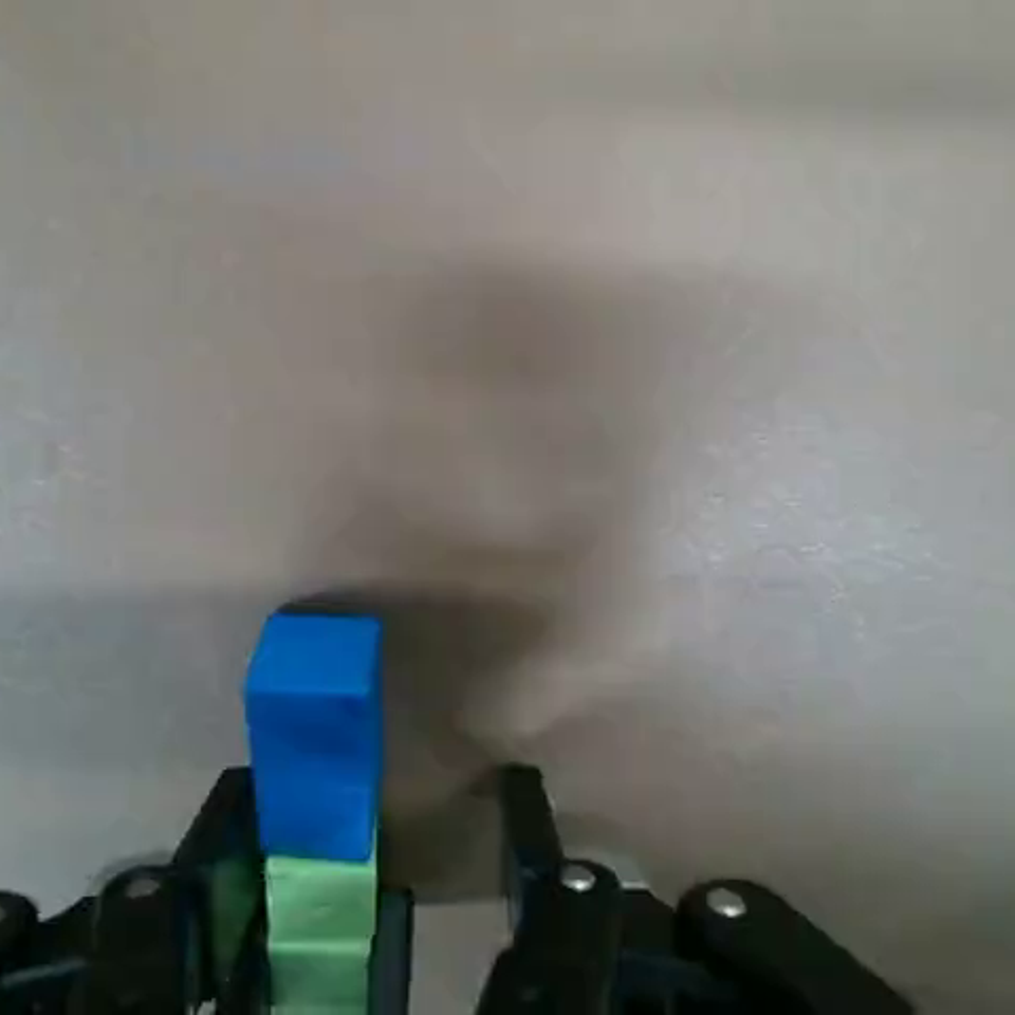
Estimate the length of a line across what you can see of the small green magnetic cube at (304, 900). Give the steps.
Real size ≈ 1.7 cm
Edges: (266, 903), (374, 896)
Apparent size = sqrt((374 - 266)^2 + (903 - 896)^2) = 108 px
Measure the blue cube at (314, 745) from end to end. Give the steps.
Real size ≈ 3.7 cm
Edges: (314, 616), (314, 857)
Apparent size = 857 - 616 = 241 px
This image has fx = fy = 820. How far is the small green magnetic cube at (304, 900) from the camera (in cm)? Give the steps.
Depth = focal length * real size / apparent size = 820 * 1.7 / 108 = 12.9 cm
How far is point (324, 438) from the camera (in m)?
0.124
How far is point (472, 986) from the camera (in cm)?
17.9
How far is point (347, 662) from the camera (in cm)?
12.0
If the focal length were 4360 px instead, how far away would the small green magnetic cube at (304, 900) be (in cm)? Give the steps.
Depth = focal length * real size / apparent size = 4360 * 1.7 / 108 = 68.6 cm
